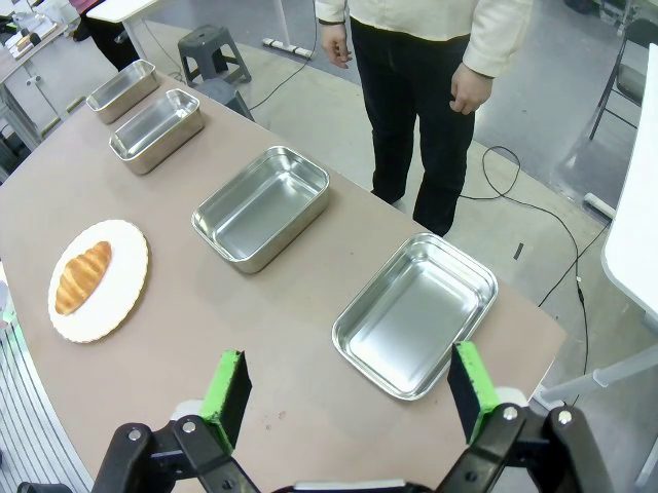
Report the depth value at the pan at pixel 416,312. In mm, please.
458mm.
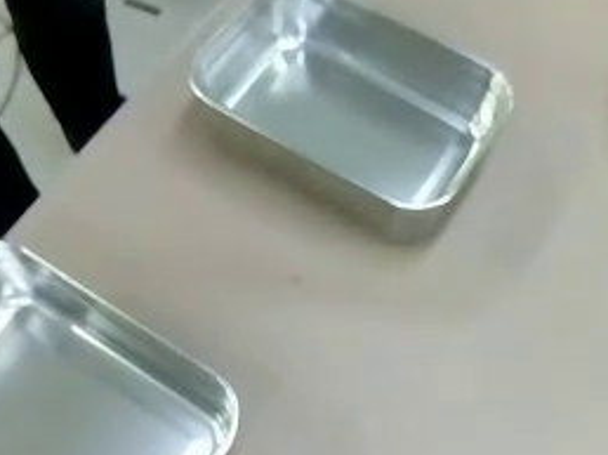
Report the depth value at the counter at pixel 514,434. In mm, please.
472mm.
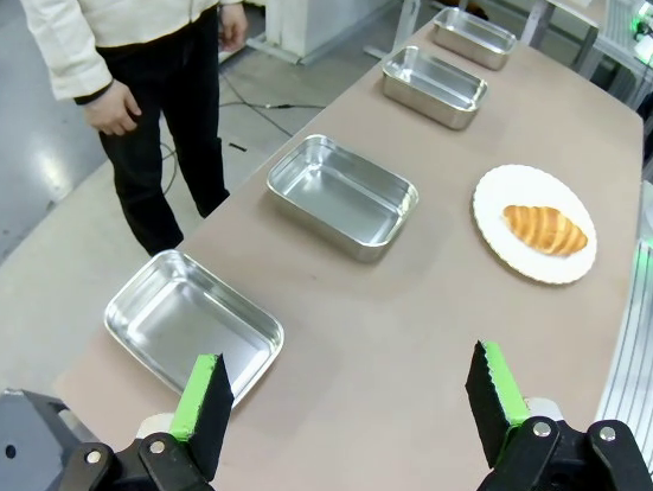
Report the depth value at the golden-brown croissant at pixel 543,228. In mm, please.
580mm.
